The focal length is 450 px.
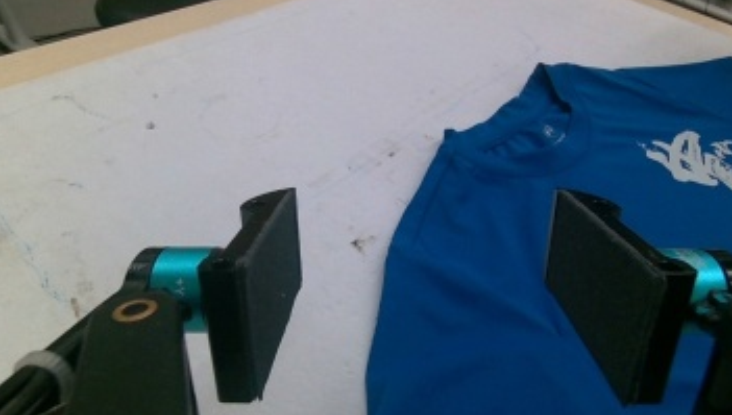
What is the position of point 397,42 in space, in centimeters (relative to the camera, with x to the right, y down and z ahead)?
(2.7, -14.2, 39.1)

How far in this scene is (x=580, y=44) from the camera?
0.421 m

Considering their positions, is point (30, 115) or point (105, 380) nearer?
point (105, 380)

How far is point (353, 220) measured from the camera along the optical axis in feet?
0.808

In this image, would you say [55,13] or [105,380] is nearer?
[105,380]

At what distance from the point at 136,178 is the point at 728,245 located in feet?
1.115

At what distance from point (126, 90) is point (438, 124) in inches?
8.40

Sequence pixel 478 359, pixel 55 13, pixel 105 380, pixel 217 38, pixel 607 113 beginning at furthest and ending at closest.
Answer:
pixel 55 13, pixel 217 38, pixel 607 113, pixel 478 359, pixel 105 380

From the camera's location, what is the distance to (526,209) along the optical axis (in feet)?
0.842

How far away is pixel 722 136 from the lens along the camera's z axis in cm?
32.8

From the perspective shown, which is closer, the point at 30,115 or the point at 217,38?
the point at 30,115

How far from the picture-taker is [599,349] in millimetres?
86

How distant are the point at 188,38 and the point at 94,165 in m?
0.155

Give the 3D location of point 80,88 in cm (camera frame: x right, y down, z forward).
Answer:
(-19.0, -7.9, 31.0)

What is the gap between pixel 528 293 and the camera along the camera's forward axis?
0.216m

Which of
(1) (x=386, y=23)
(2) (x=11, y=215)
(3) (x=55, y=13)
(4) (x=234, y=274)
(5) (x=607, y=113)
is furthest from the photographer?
(3) (x=55, y=13)

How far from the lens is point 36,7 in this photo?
1.726 meters

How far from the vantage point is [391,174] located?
0.897ft

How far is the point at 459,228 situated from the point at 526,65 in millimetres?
211

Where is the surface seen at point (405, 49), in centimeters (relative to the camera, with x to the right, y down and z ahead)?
(3.4, -13.4, 38.4)

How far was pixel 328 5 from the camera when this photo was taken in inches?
16.98

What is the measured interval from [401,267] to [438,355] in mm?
47

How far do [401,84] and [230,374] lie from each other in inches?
11.62
